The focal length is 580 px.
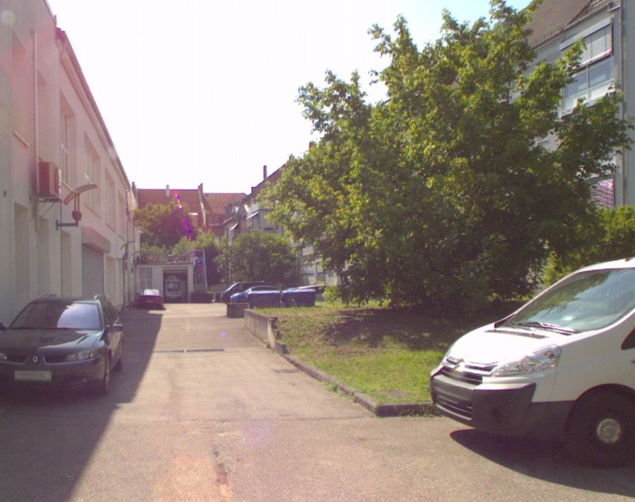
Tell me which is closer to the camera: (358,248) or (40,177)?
(40,177)

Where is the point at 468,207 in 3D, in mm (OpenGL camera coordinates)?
(3212, 935, -14081)

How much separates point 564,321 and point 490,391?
1.06m

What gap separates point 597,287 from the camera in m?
6.16

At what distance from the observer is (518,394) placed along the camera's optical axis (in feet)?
17.6

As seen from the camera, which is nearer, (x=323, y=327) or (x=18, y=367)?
(x=18, y=367)

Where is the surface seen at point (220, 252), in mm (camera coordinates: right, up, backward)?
(-12089, -209, -67763)

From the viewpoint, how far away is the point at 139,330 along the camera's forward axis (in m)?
20.2

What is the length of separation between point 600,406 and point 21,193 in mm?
10592

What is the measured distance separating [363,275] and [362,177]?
3.54m

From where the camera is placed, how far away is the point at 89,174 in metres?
23.4

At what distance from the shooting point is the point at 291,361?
12293 mm

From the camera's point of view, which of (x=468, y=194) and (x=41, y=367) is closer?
(x=41, y=367)

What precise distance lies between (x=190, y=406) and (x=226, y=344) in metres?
8.58

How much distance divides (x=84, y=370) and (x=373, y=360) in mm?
5396

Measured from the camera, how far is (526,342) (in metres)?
5.74

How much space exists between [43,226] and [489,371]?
468 inches

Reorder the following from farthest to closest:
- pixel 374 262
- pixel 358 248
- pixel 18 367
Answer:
pixel 358 248
pixel 374 262
pixel 18 367

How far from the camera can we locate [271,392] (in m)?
8.50

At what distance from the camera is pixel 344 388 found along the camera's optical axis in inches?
335

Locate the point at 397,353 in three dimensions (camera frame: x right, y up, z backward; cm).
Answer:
(138, -195, -1143)

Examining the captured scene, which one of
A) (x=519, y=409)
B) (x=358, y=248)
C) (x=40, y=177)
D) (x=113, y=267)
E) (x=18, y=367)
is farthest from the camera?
(x=113, y=267)

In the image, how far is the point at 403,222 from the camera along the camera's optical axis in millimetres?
16239
